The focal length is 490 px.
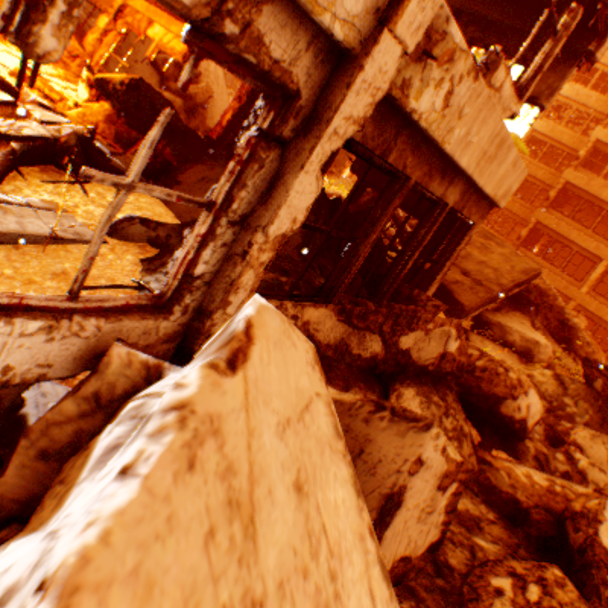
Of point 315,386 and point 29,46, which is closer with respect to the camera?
point 29,46

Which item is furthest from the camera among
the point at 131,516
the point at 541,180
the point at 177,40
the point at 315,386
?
the point at 541,180

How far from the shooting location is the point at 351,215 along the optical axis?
8265mm

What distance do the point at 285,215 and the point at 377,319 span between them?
5.72 feet

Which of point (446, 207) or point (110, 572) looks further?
point (446, 207)

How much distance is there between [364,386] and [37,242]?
3.22 m

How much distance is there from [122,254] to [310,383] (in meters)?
3.34

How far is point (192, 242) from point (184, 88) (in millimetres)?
1012

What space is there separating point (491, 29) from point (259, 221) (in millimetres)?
6979

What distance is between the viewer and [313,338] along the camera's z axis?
443 centimetres

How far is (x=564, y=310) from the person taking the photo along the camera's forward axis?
12191 millimetres

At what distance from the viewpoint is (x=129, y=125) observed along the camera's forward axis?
7.81 metres

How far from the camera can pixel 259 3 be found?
2205mm

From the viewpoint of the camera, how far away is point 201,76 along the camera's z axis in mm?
16566

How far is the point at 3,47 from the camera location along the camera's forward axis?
1012 cm

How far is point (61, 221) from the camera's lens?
15.9ft

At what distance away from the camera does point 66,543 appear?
1.47 meters

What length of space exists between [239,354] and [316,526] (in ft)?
2.54

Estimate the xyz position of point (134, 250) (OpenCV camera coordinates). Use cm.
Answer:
(-176, -59, 516)

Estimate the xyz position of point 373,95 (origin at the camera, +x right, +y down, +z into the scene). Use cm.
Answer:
(45, -134, 298)

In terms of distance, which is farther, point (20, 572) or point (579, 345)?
point (579, 345)

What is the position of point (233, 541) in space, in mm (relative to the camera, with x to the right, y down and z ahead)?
(-238, 812, 1769)

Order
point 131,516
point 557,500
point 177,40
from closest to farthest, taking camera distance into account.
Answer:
1. point 131,516
2. point 557,500
3. point 177,40
